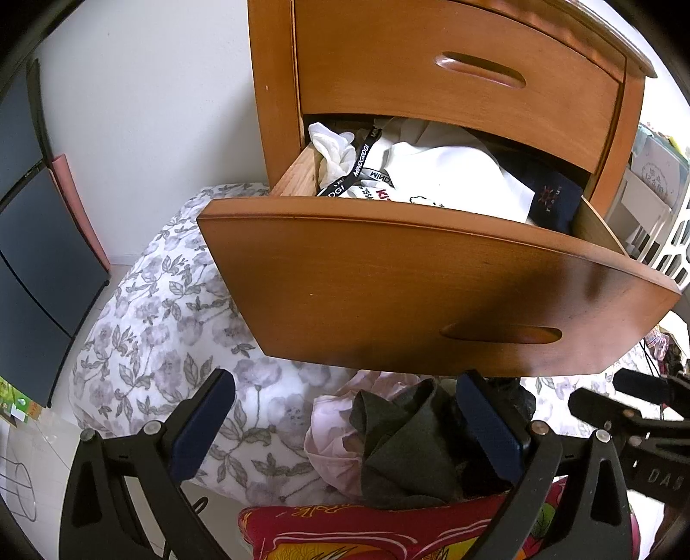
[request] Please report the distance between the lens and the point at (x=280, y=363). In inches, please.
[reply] 13.6 inches
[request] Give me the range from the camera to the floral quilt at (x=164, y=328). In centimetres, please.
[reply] 37.9 centimetres
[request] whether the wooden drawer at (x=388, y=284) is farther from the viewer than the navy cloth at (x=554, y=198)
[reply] no
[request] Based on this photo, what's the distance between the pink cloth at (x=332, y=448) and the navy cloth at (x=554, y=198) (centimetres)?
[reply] 39.5 centimetres
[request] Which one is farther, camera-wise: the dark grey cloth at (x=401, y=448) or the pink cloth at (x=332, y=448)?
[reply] the pink cloth
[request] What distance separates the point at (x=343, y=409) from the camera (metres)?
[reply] 0.272 metres
